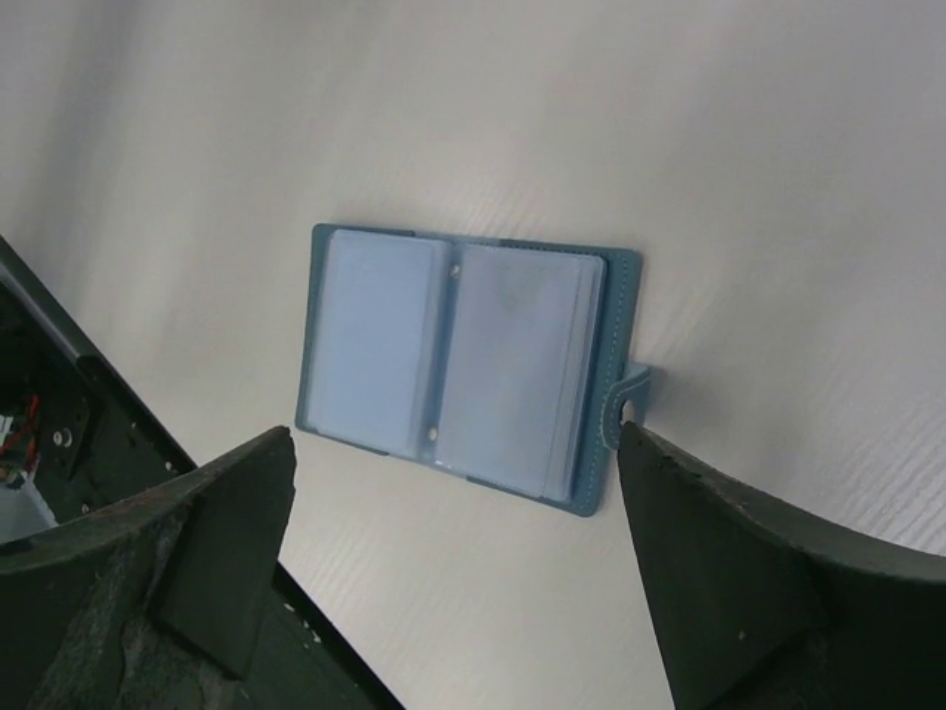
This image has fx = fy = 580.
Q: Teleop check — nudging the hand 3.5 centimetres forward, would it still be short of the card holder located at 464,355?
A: yes
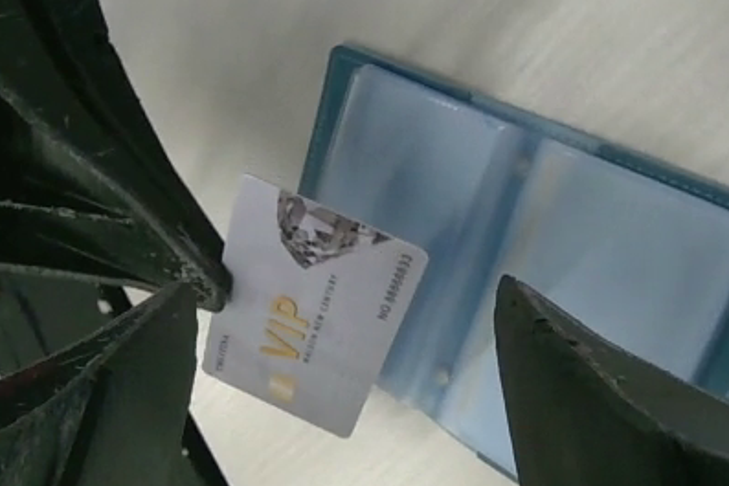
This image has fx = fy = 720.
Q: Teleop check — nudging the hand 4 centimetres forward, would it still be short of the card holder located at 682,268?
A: no
